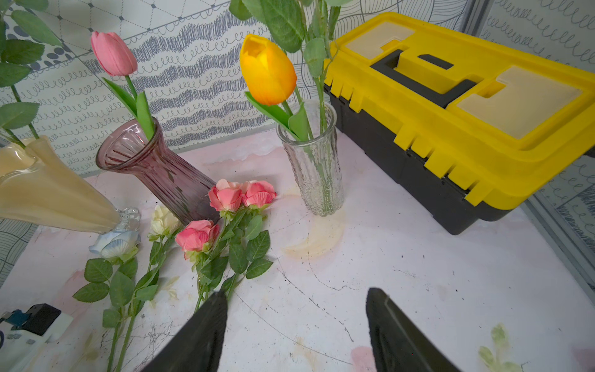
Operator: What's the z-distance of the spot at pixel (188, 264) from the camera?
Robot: Approximately 420 mm.
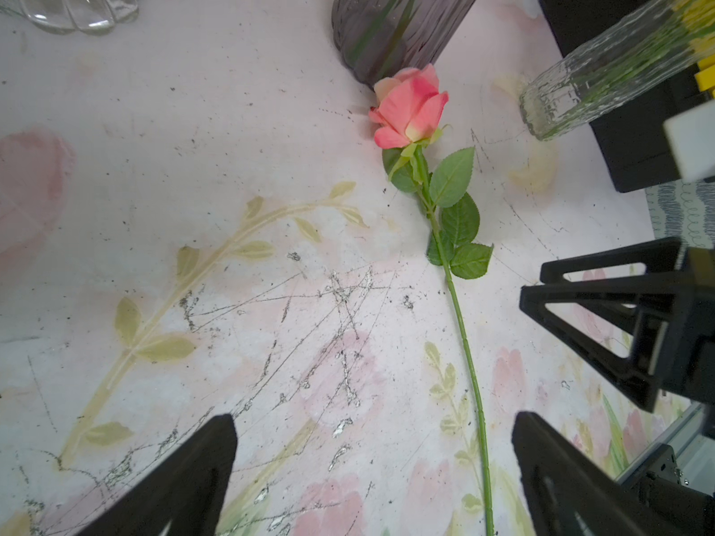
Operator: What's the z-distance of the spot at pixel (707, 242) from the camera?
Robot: Approximately 519 mm.
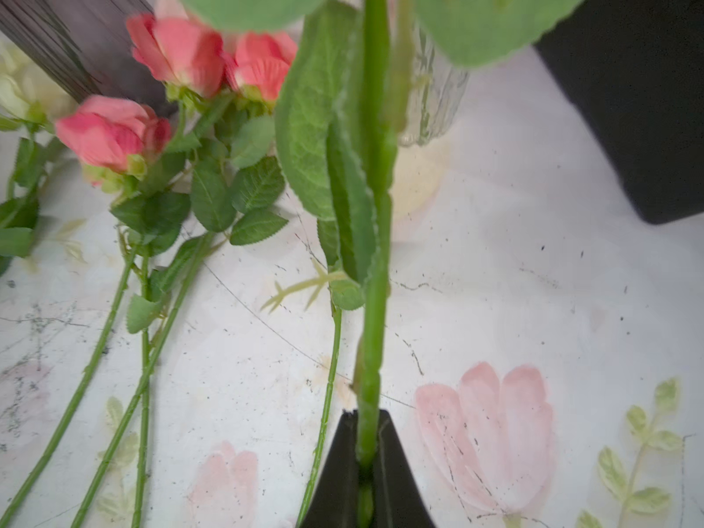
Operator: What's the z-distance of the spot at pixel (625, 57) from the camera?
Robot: Approximately 196 mm.
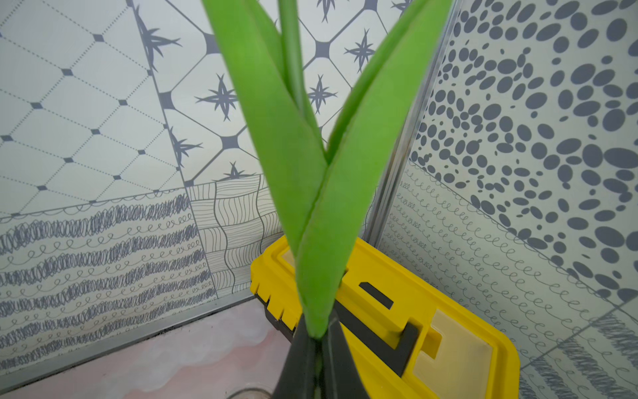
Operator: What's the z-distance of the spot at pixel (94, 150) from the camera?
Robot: Approximately 257 mm.
